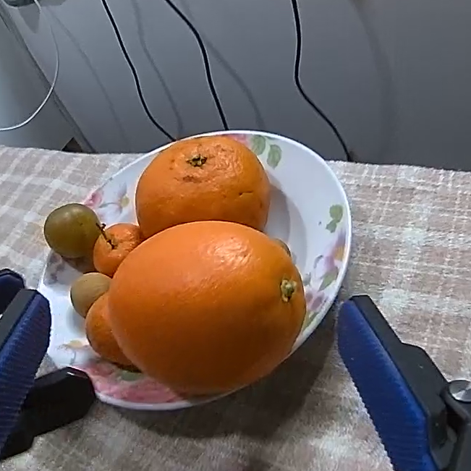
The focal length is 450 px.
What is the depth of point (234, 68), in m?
0.482
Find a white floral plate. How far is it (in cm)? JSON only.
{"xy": [310, 215], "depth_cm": 22.4}
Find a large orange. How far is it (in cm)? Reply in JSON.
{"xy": [209, 297], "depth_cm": 13.5}
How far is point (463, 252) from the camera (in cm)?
19.2
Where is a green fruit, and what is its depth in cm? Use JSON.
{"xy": [72, 225], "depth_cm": 24.8}
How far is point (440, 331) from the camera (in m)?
0.171
